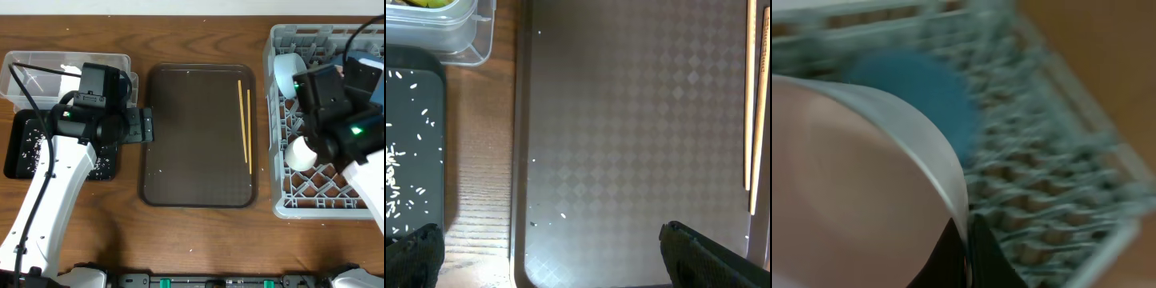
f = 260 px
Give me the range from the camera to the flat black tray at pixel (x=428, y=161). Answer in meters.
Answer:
approx. 0.242 m
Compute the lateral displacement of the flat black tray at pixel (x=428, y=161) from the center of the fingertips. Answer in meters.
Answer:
left 0.112 m
